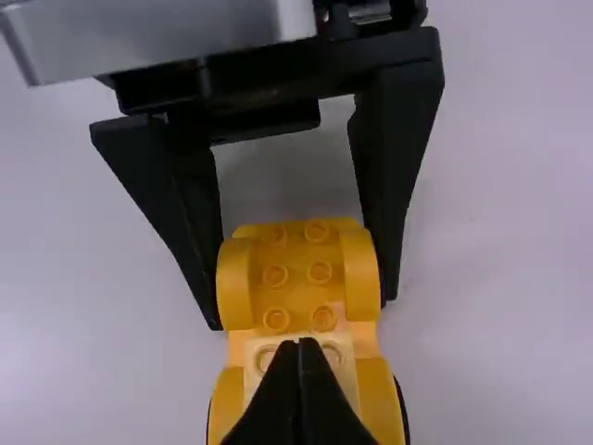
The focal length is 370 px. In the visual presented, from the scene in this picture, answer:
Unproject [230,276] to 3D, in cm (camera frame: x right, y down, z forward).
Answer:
(-2.1, 1.6, 11.5)

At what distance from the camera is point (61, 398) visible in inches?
5.35

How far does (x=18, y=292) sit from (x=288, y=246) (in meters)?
0.124

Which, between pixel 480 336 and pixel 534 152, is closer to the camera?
pixel 480 336

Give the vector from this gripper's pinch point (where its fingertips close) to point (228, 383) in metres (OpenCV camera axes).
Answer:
(-0.021, 0.010, 0.009)

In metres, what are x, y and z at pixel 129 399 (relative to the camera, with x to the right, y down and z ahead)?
(-0.062, 0.064, 0.134)

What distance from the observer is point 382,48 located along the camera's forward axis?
0.095 meters

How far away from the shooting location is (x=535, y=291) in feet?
0.454

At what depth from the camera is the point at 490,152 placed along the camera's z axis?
0.167 m

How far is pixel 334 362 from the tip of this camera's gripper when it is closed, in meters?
0.009

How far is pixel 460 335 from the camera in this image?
13.4 cm

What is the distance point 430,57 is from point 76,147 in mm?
178

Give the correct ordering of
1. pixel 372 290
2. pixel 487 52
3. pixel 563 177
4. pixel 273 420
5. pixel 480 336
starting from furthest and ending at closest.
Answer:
pixel 487 52
pixel 563 177
pixel 480 336
pixel 372 290
pixel 273 420

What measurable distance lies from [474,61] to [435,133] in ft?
0.181

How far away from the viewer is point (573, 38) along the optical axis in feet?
0.638

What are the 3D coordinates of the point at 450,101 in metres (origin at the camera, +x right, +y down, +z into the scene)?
(0.077, -0.063, 0.182)

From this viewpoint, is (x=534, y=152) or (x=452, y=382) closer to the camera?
(x=452, y=382)

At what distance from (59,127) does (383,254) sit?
187 mm

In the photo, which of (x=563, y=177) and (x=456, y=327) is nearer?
(x=456, y=327)

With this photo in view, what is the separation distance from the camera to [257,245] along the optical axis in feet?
0.409

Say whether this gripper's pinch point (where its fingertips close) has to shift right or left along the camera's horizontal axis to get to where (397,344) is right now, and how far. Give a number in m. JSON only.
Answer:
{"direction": "right", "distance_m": 0.037}

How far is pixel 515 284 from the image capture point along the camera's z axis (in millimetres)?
140

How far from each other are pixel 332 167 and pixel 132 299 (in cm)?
10.5

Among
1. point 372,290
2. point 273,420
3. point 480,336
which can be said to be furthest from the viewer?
point 480,336

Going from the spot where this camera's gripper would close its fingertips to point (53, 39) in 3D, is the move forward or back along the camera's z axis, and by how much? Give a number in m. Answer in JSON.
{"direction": "back", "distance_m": 0.039}

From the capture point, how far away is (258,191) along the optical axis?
16.9 cm

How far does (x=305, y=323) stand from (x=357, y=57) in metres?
0.079
